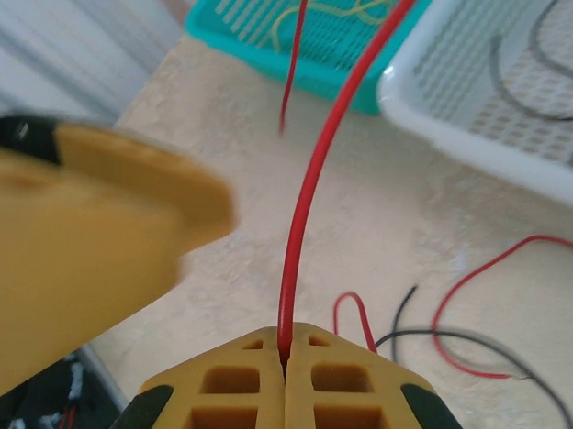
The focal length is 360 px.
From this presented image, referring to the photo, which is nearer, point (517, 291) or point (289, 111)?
point (517, 291)

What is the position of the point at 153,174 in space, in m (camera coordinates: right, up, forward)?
(-0.043, 0.013, 0.116)

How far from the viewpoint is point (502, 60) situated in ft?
1.097

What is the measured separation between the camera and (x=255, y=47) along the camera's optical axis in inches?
13.49

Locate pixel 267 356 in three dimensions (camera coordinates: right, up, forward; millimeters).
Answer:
(-4, -29, 75)

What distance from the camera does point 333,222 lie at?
0.361 meters

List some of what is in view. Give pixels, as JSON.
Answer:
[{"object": "red cable", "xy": [301, 224]}]

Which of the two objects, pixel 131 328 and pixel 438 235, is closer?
pixel 438 235

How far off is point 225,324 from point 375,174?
0.214 metres

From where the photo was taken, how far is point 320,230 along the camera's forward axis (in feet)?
1.193

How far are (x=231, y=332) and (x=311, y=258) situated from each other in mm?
110

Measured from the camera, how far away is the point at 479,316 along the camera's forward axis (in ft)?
0.922

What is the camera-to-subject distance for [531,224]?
288 millimetres

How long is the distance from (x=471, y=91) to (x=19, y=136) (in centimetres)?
34.4

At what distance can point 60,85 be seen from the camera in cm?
55.7

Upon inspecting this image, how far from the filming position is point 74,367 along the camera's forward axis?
409mm

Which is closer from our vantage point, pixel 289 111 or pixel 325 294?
pixel 325 294

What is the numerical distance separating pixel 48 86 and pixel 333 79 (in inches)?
19.19
